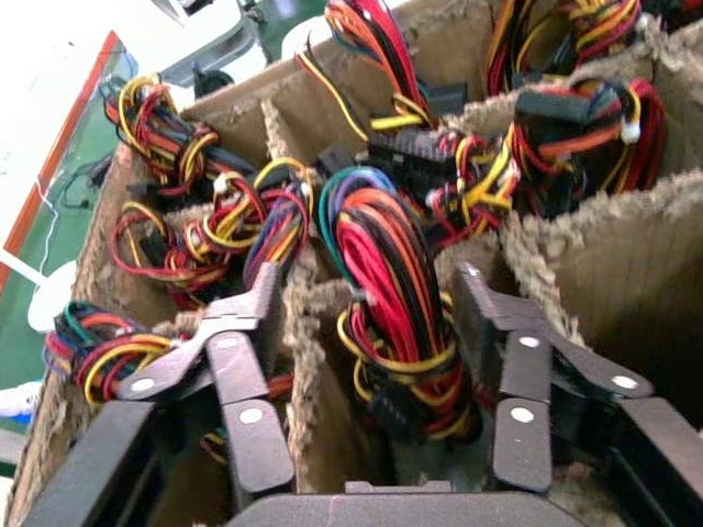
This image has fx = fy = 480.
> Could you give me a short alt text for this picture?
Robot gripper over colourful cable bundles in a divided cardboard box
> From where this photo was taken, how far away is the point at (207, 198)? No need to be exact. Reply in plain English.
Looks like 29 cm.
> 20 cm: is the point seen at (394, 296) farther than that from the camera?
no
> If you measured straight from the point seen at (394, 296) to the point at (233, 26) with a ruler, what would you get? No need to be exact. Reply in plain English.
My estimate is 230 cm.
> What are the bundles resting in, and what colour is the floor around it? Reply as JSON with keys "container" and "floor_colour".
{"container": "worn cardboard box with dividers", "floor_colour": "green"}
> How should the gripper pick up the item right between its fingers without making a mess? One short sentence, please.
Close gently around the middle of the bundle and lift straight up so no loose loops snag on the cardboard.
